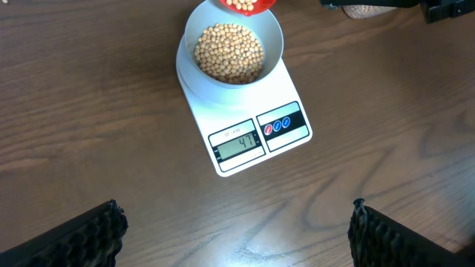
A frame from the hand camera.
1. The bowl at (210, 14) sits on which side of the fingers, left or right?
left
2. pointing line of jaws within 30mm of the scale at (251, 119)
No.
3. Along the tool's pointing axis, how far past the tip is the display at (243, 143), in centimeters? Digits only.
22.7
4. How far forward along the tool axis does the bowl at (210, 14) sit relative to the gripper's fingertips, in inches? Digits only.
10.7
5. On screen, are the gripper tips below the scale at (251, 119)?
Yes.
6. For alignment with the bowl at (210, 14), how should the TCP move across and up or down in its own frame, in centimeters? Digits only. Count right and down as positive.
[-3.8, -7.4]
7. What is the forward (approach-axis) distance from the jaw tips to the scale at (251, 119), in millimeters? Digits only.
244
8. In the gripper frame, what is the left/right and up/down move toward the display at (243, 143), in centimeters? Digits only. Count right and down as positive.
[0.4, 8.9]
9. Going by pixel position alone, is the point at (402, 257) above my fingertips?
No.
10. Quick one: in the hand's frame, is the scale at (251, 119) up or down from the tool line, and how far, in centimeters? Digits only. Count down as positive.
5.9
